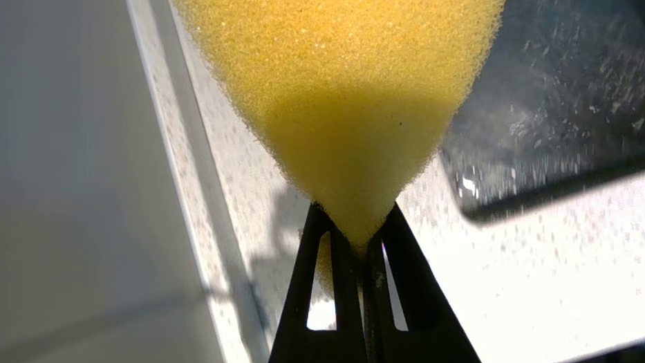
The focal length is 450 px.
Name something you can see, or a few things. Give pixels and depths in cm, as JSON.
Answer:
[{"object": "tabletop", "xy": [599, 246], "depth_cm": 29.2}]

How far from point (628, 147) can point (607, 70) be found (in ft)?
0.31

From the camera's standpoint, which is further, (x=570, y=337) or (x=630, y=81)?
(x=630, y=81)

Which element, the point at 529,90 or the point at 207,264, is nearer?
the point at 207,264

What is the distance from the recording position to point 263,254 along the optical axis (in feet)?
1.05

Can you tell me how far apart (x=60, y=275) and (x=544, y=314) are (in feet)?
1.01

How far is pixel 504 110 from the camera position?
1.786 feet

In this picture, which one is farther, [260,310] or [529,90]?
[529,90]

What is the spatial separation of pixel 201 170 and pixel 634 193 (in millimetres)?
285

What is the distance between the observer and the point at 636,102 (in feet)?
1.67

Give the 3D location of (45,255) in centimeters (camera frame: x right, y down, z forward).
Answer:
(-16.8, 4.5, 26.8)

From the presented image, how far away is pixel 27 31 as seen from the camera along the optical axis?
1.062 feet

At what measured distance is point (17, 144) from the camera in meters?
0.28

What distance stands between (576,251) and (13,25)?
0.41 meters

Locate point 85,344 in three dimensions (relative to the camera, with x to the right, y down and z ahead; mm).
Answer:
(-148, 102, 272)

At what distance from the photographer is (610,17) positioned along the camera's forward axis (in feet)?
1.81

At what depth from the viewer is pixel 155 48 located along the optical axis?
0.31 meters

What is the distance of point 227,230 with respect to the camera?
1.024 feet
